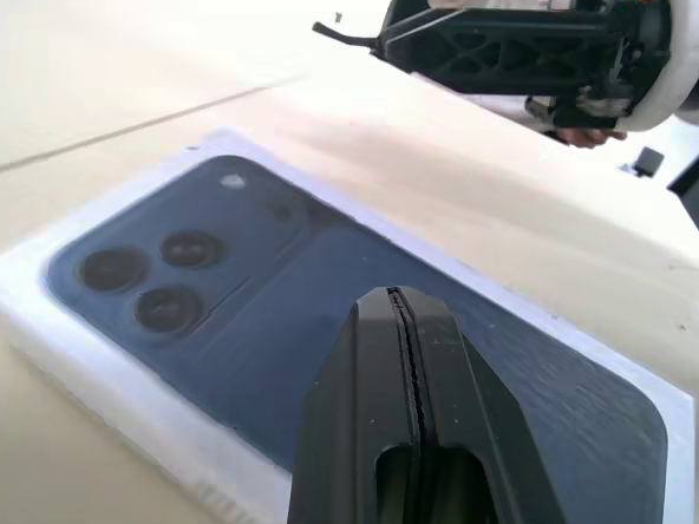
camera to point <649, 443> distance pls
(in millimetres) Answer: ~124 mm.
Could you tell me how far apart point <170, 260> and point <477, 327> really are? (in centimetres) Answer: ~9.1 cm.
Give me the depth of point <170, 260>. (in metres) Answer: ~0.132 m.
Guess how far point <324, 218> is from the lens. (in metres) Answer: ~0.161 m.
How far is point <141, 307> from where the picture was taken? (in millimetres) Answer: ~121 mm.
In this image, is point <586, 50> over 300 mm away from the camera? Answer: No.
